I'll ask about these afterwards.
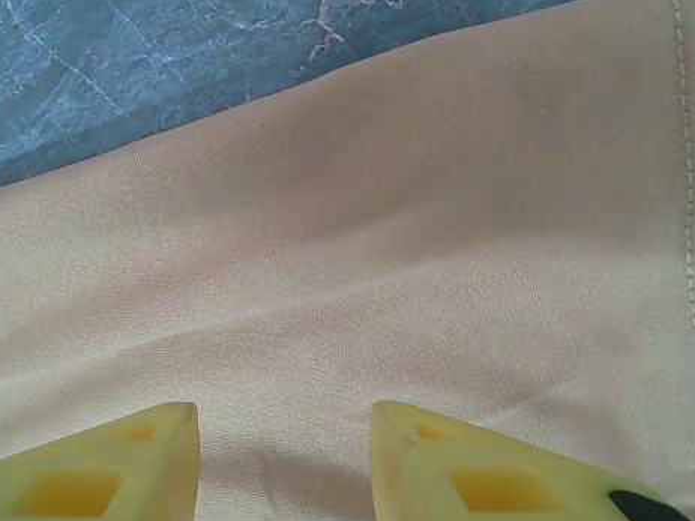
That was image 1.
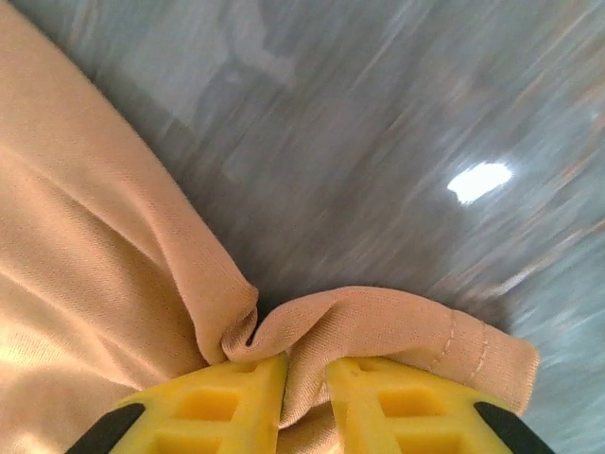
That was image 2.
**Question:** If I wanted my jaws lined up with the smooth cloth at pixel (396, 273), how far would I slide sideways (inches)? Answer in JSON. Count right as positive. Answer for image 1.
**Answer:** {"right_in": 1.0}

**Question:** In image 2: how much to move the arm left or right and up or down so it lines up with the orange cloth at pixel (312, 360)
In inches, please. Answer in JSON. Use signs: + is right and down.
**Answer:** {"right_in": 0.0, "down_in": -0.6}

